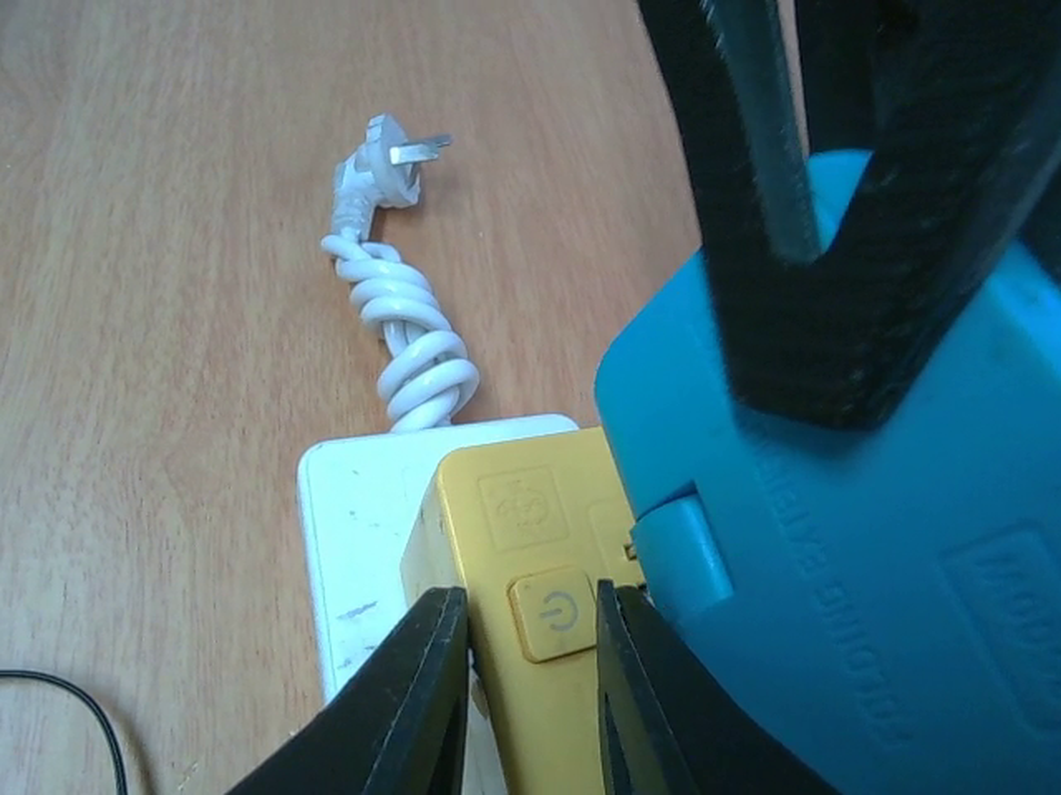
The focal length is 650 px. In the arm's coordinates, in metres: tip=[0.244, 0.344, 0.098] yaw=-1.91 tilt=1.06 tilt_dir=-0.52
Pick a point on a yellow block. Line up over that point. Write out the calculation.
Yellow block: at (531, 530)
Where the gripper would land: (530, 623)
Offset right in the picture ≈ 0.000 m
Offset up in the picture ≈ 0.014 m
Picture right, in the arm's axes = (cos(yaw), sin(yaw)) = (cos(-1.91), sin(-1.91)) = (-0.333, -0.943)
Picture up, in the arm's axes = (-sin(yaw), cos(yaw)) = (0.943, -0.333)
Move = offset right × picture right + offset up × picture up = 0.000 × (-0.333, -0.943) + 0.014 × (0.943, -0.333) = (0.013, -0.005) m
Target = tip + move = (0.244, 0.344) + (0.013, -0.005) = (0.257, 0.339) m
Distance to move = √(0.013² + (-0.005)²) = 0.014 m
Already lined up (within 0.02 m)? 0.014 < 0.02, so yes
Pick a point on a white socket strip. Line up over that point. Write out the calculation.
White socket strip: at (357, 549)
Where the gripper would land: (530, 623)
Offset right in the picture ≈ -0.023 m
Offset up in the picture ≈ 0.030 m
Picture right, in the arm's axes = (cos(yaw), sin(yaw)) = (cos(-1.91), sin(-1.91)) = (-0.333, -0.943)
Picture up, in the arm's axes = (-sin(yaw), cos(yaw)) = (0.943, -0.333)
Move = offset right × picture right + offset up × picture up = -0.023 × (-0.333, -0.943) + 0.030 × (0.943, -0.333) = (0.036, 0.012) m
Target = tip + move = (0.244, 0.344) + (0.036, 0.012) = (0.280, 0.356) m
Distance to move = √(0.036² + 0.012²) = 0.038 m
Already lined up (within 0.02 m)? 0.038 ≥ 0.02, so no
